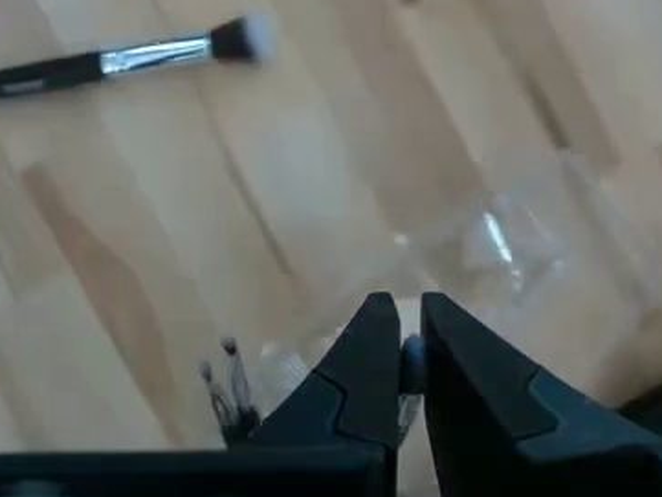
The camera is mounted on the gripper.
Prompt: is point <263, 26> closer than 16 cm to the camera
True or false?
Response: False

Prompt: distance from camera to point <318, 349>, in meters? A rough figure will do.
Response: Roughly 0.27 m.

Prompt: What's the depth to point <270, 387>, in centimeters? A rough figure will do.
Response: Roughly 27 cm from the viewpoint.

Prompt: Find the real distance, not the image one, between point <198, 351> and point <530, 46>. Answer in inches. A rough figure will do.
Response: They're about 8 in apart.

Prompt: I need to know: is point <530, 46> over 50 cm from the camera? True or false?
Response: False

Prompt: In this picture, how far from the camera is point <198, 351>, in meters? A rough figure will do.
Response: It's 0.27 m away.

